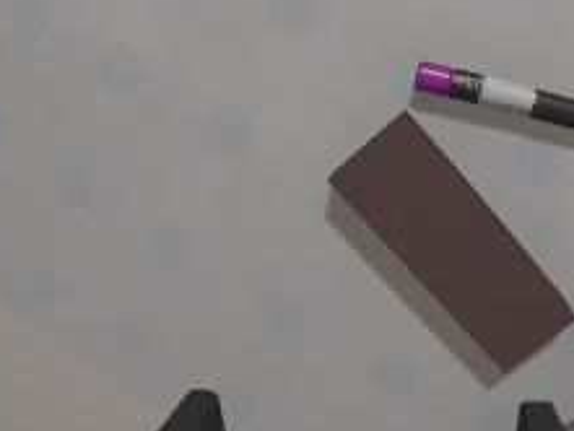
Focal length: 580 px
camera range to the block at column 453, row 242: 15.9 centimetres
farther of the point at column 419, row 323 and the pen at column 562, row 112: The point at column 419, row 323
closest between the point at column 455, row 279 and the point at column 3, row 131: The point at column 455, row 279
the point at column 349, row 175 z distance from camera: 16.2 centimetres
